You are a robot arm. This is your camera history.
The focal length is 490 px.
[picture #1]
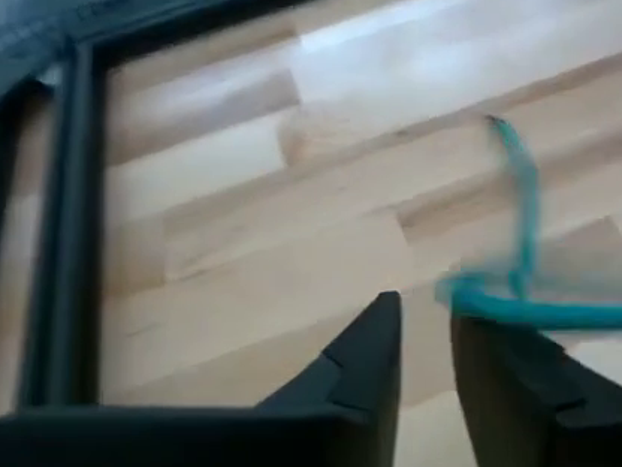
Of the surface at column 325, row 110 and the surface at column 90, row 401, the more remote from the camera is the surface at column 325, row 110.
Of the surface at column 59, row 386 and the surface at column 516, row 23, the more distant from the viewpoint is the surface at column 516, row 23.
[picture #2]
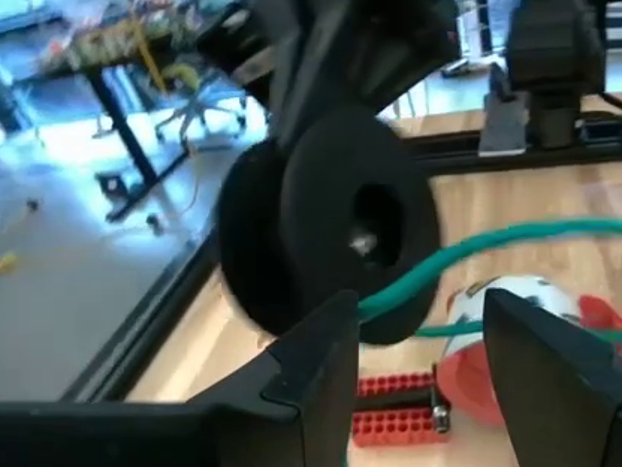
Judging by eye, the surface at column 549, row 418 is 2.7 inches from the camera.
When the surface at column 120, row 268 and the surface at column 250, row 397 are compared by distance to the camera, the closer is the surface at column 250, row 397.
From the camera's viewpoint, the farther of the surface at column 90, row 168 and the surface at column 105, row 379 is the surface at column 90, row 168.
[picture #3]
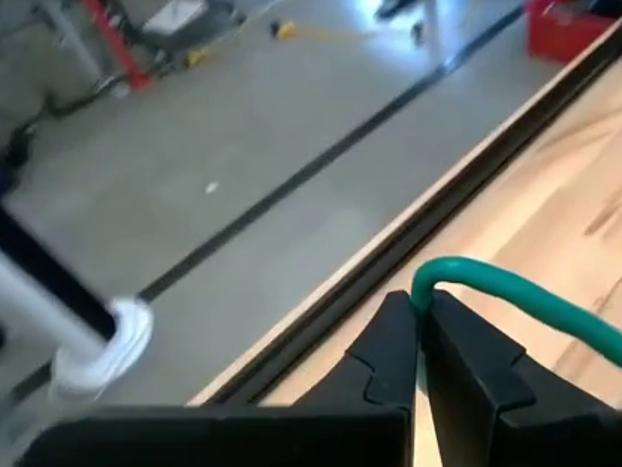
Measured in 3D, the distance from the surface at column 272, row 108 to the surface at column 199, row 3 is 50.3 inches.
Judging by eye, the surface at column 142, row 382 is 55.9 inches from the camera.
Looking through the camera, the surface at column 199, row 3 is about 123.1 inches away.
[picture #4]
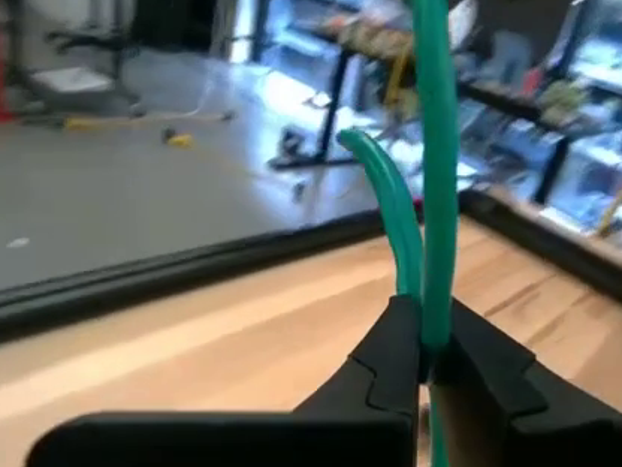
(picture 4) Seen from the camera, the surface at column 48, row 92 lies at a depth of 115.0 inches.
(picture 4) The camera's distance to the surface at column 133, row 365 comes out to 11.9 inches.
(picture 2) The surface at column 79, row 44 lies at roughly 86.2 inches from the camera.
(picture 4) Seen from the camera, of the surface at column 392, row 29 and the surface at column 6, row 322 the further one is the surface at column 392, row 29.
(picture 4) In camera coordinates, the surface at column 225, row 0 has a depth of 171.6 inches.
